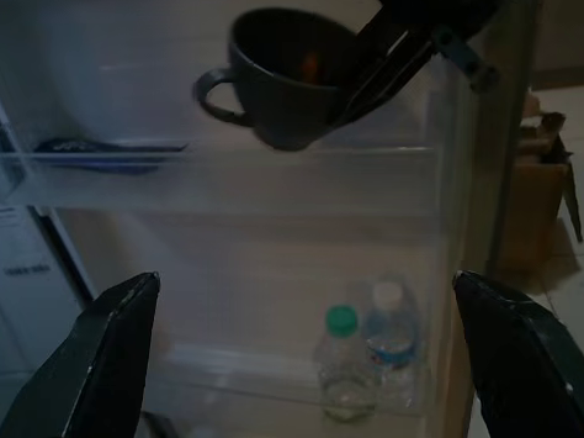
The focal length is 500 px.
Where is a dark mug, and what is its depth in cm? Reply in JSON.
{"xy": [286, 52], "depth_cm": 30.5}
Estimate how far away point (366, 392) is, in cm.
54.3
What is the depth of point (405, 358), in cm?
49.6
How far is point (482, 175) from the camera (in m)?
0.354
